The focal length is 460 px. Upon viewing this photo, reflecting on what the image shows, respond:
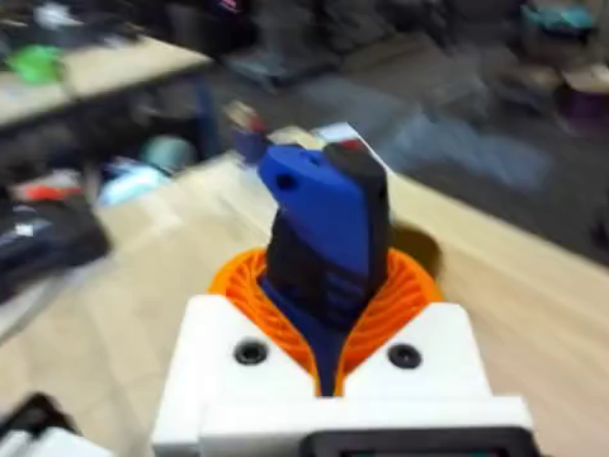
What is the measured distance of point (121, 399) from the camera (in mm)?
526

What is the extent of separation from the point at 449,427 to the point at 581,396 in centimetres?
44.6

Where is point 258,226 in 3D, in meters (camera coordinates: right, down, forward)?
(-0.075, -0.003, 0.755)

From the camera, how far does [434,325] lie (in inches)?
5.02

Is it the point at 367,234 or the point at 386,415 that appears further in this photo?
the point at 367,234

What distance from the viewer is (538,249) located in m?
0.624

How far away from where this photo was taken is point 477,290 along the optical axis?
1.907 feet

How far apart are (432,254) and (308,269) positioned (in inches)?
16.40

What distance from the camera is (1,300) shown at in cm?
68.2

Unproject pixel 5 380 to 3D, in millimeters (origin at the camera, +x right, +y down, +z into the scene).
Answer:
(-364, 185, 573)

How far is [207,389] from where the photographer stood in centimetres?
11.0

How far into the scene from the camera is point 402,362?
0.117 meters

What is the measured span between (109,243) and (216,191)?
0.210m

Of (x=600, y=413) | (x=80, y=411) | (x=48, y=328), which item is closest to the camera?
(x=600, y=413)

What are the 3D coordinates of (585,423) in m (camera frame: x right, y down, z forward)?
(0.262, 0.182, 0.429)

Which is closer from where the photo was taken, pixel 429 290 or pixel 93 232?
pixel 429 290

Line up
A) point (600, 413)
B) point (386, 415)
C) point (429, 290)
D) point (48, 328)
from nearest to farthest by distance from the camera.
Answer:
point (386, 415) < point (429, 290) < point (600, 413) < point (48, 328)

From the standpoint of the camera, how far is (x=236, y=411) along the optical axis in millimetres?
101

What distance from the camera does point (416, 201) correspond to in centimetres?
75.7

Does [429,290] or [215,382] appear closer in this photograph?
[215,382]

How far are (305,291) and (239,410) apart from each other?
64 mm

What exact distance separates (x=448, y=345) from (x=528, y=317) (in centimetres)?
47.7

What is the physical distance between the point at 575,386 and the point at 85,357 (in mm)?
555
